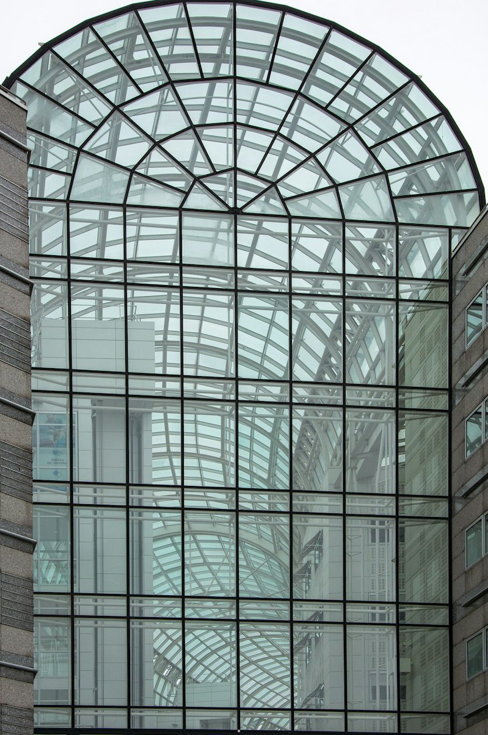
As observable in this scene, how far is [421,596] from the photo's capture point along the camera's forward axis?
45.3 metres

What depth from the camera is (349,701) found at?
4429cm

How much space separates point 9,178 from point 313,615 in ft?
55.5

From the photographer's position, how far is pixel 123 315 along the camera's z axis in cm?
4580

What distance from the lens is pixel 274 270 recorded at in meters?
46.8

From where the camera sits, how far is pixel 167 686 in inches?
1719

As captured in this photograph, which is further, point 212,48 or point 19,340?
point 212,48

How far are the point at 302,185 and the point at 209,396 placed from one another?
782cm

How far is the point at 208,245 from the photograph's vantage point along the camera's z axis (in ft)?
154

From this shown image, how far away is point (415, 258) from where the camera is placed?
47.8 metres

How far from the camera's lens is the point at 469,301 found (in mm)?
45235

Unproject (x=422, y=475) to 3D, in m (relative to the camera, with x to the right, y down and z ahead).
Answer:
(5.73, 3.45, 46.34)

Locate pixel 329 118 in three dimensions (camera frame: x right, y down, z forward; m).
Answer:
(2.86, -8.35, 48.29)

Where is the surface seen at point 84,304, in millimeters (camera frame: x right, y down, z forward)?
(-5054, -1985, 45719)

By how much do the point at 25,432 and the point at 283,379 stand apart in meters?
12.4

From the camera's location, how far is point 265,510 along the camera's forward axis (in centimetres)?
4540

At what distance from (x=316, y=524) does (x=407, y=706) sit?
6205mm

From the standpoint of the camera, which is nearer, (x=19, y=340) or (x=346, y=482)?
(x=19, y=340)

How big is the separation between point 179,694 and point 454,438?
11.8m

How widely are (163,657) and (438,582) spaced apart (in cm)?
888

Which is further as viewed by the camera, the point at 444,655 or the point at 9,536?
the point at 444,655
